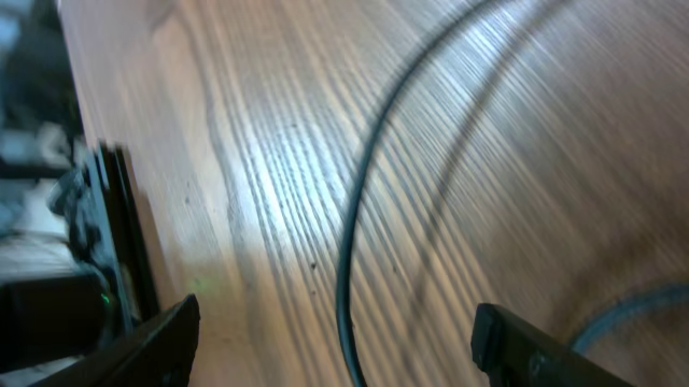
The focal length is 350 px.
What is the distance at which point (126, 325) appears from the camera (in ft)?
0.833

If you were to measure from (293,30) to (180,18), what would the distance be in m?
0.139

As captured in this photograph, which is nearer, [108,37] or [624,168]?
[624,168]

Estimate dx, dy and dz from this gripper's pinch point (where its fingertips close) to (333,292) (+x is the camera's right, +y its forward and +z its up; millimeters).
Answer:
(-4, 98, -21)

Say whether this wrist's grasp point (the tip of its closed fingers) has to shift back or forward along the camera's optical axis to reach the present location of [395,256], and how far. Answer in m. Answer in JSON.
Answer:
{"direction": "forward", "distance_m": 0.080}

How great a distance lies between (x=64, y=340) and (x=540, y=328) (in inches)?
10.90

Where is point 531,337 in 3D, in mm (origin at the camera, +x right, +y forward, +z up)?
(40, 72, -30)

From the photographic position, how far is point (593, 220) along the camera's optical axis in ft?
0.437

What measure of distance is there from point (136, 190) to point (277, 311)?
189 millimetres

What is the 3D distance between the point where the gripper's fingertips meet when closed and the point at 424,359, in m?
0.090

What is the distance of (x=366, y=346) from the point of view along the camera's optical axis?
7.04 inches

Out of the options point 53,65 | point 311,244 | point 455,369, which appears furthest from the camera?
point 53,65

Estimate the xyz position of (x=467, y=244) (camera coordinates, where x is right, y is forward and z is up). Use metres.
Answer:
(0.057, 0.157, -0.024)

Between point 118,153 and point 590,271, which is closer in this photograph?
point 590,271

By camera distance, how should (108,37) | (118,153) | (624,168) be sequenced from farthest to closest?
(108,37) → (118,153) → (624,168)

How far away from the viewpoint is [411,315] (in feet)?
0.551

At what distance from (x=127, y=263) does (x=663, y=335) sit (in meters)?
0.323

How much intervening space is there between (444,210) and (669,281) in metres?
0.082

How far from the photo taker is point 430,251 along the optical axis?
166mm

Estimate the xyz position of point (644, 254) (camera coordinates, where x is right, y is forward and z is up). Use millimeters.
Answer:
(109, 124, -22)

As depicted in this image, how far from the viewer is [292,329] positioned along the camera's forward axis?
0.672ft

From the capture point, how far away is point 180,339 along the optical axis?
83mm

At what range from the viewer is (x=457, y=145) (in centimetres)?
16.4

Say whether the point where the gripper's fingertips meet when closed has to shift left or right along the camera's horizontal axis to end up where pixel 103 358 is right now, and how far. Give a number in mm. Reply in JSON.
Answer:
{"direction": "left", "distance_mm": 42}

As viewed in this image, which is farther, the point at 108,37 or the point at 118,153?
the point at 108,37

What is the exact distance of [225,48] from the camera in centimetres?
26.3

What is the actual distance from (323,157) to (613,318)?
15.1cm
